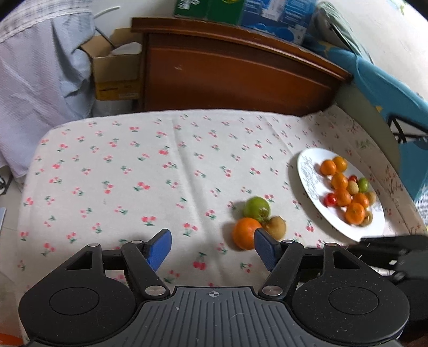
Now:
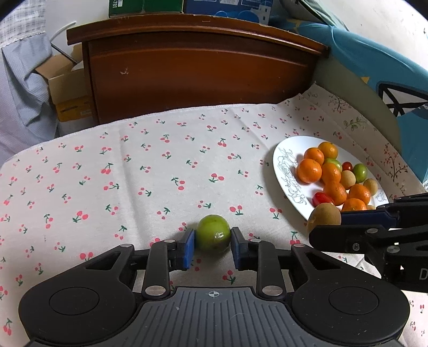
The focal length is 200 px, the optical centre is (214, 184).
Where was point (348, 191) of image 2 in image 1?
[352, 197]
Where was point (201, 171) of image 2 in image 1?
[243, 165]
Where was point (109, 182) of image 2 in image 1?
[168, 162]
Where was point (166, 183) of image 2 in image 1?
[217, 169]
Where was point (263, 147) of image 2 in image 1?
[289, 153]
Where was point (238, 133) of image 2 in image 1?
[270, 138]
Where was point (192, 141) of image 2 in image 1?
[234, 139]
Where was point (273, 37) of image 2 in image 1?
[308, 60]
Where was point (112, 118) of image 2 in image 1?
[159, 107]
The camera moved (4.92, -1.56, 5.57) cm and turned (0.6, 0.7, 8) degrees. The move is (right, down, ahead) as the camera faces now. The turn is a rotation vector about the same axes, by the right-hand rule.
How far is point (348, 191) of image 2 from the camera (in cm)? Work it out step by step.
Match in image 1: (352, 197)
Lens distortion: too large to triangulate
Estimated depth ≈ 23.3 cm
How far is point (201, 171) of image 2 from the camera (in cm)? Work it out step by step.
Match in image 1: (243, 165)
Lens distortion: small
Without the rotation = (243, 165) rotated by (-0.6, -0.7, -8) degrees = (238, 163)
Parallax in x = 238 − 201 = 37 px
Pixels from centre = 238 − 214 = 24 px
Depth = (focal length × move right − pixels from centre × move ahead) / parallax = (200 × 4.92 − 24 × 5.57) / 37 = (984 − 133.68) / 37 = 850.32 / 37 = 23.0 cm
